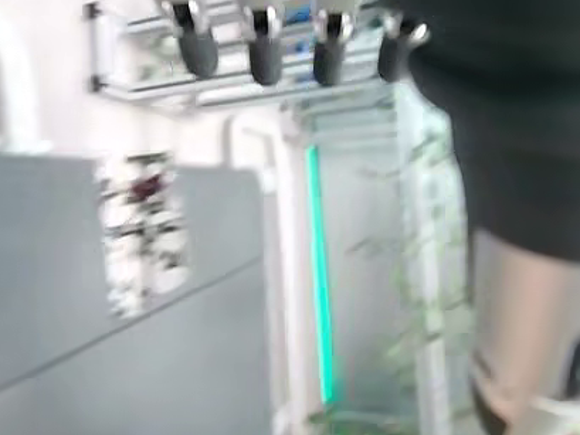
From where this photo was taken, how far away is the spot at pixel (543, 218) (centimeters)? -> 6.4 centimeters
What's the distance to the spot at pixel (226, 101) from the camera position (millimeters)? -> 1319 millimeters
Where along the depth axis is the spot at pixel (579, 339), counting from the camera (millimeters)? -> 73 millimeters
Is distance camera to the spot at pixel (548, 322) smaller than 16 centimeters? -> yes
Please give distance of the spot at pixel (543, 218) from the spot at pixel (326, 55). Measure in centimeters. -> 11.6 centimeters
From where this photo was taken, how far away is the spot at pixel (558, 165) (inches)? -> 2.3 inches
